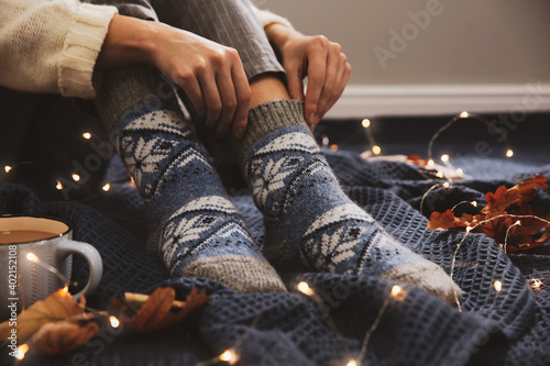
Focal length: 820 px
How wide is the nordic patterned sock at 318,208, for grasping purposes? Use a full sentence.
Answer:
The span of the nordic patterned sock at 318,208 from edge to edge is 4.3 in.
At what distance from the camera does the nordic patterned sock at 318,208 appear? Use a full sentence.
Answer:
The nordic patterned sock at 318,208 appears at a camera distance of 35.2 in.
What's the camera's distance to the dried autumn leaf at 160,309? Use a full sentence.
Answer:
The dried autumn leaf at 160,309 sits 29.7 in from the camera.
